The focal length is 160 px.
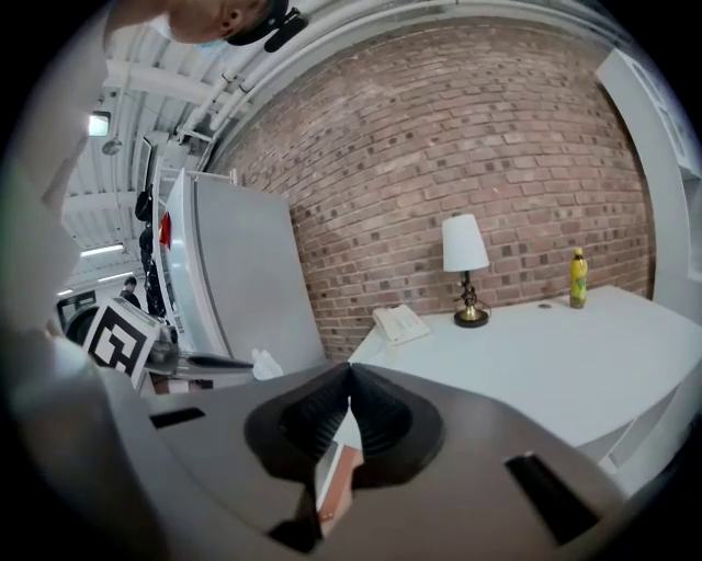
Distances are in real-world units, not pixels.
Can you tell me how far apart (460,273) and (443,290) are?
10.3 centimetres

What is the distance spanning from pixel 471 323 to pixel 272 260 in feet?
2.793

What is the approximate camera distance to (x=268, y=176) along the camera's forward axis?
95.4 centimetres

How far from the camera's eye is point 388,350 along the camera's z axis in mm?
525

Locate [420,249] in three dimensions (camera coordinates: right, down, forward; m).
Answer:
(0.291, -0.143, 0.676)

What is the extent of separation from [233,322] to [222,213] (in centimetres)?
41.5

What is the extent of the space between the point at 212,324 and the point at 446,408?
25.08 inches

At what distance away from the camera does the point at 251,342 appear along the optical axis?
22.24 inches

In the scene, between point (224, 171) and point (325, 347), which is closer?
point (325, 347)

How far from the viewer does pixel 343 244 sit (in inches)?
32.45

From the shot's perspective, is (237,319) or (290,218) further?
(290,218)

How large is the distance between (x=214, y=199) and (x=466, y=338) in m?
1.014

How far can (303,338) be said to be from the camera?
0.825 m

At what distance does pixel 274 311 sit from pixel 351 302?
1.273 ft

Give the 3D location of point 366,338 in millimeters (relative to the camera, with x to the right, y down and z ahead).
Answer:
(56, 225, 647)

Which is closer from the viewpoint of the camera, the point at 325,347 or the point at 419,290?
the point at 419,290

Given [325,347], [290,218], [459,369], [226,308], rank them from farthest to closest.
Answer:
[325,347]
[290,218]
[226,308]
[459,369]

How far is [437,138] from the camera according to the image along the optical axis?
21.06 inches

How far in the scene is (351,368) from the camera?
102 mm

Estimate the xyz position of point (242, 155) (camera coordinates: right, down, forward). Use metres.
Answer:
(-0.931, -1.080, 1.037)

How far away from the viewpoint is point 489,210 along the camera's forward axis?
0.525m

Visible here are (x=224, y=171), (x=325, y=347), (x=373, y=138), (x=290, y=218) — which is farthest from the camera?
(x=224, y=171)

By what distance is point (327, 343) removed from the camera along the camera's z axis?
39.91 inches
